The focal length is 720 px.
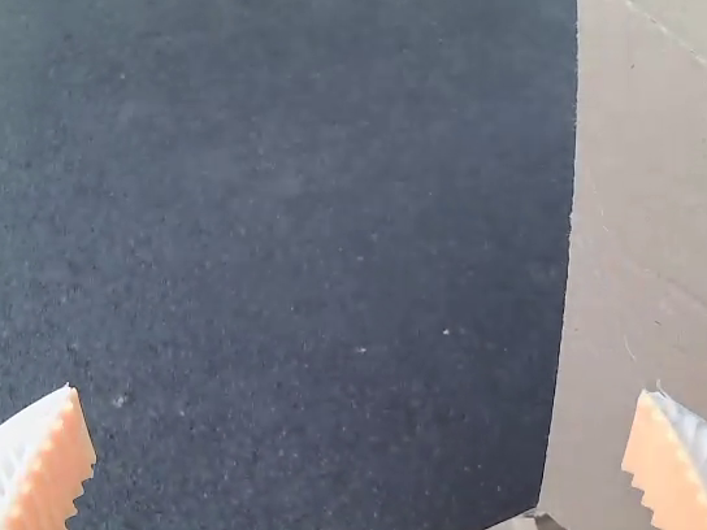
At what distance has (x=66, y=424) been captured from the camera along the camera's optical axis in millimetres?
115

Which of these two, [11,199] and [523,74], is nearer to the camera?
[11,199]

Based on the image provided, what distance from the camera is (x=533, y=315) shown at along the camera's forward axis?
297 millimetres

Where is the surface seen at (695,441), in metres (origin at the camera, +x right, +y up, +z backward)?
(0.057, -0.029, -0.104)

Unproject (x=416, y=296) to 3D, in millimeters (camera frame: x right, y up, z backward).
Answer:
(26, -13, -292)

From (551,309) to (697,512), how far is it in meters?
0.212

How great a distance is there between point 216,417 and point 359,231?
100 mm

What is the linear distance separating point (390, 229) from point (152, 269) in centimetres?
10.1

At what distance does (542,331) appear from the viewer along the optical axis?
0.293 metres

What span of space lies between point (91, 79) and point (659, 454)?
1.004ft

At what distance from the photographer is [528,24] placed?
40.1 cm

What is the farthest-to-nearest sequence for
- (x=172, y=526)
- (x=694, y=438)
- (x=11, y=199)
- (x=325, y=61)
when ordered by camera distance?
(x=325, y=61) > (x=11, y=199) > (x=172, y=526) > (x=694, y=438)

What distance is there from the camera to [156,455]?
240mm

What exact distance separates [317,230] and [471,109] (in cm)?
11.1

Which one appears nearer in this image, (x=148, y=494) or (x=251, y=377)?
(x=148, y=494)

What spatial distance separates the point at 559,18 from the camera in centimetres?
41.1

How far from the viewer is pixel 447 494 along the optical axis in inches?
9.90

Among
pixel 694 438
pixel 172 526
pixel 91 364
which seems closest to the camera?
pixel 694 438

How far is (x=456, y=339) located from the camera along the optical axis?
0.934ft

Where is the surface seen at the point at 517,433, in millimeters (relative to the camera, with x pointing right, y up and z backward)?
(64, -65, -269)

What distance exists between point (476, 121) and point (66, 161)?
19.8 cm

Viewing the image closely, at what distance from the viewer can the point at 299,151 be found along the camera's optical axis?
12.56 inches

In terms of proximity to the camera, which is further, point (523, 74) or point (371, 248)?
point (523, 74)
